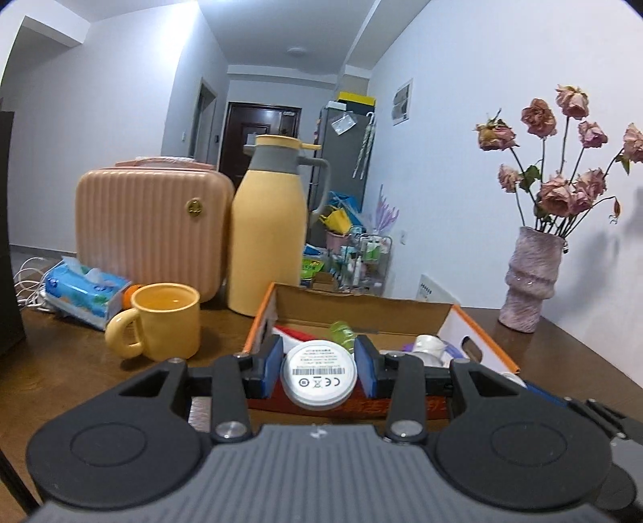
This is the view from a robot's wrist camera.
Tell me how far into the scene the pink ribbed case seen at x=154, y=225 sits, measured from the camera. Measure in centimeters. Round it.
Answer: About 44 centimeters from the camera.
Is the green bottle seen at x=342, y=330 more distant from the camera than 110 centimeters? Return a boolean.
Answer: False
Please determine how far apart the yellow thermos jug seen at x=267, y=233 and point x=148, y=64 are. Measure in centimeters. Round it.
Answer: I'd say 279 centimeters.
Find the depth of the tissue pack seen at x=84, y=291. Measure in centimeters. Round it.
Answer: Estimated at 34 centimeters.
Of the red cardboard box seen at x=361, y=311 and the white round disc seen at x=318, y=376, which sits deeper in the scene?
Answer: The red cardboard box is further.
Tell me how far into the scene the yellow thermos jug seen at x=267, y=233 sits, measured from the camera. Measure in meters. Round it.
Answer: Close to 0.48 meters.
